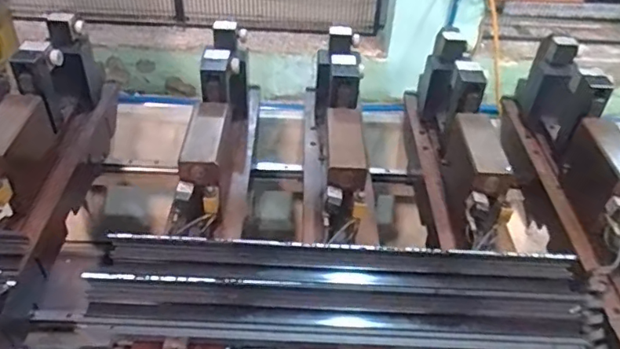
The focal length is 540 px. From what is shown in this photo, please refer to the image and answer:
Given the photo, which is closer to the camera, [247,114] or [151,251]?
[151,251]

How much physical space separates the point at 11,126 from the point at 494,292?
862 millimetres

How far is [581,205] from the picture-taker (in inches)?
41.86

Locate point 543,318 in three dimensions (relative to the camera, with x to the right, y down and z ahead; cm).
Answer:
(34.8, 21.4, 80.2)

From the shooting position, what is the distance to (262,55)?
2.910 m

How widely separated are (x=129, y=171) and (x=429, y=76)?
0.755 metres

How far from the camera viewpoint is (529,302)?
81.9 centimetres

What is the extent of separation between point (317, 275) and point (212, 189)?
235 mm

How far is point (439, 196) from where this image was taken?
1.109m

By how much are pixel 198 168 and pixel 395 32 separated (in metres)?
2.086

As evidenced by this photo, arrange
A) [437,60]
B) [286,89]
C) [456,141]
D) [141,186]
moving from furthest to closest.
1. [286,89]
2. [141,186]
3. [437,60]
4. [456,141]

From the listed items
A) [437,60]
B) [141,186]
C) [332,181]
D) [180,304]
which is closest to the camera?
[180,304]

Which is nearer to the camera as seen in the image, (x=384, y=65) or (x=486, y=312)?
(x=486, y=312)

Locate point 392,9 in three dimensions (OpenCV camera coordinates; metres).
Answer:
(0.416, -0.838, 2.742)

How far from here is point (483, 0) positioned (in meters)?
2.592

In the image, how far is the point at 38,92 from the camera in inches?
41.80

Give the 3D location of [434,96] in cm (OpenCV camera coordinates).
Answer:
(29.0, -18.2, 125.9)

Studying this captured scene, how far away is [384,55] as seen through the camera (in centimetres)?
286.9

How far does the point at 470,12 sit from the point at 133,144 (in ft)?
6.213

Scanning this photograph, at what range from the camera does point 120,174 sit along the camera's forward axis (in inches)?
51.97

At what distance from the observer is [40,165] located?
108.5cm

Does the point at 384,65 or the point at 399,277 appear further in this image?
the point at 384,65

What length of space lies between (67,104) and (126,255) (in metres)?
0.568
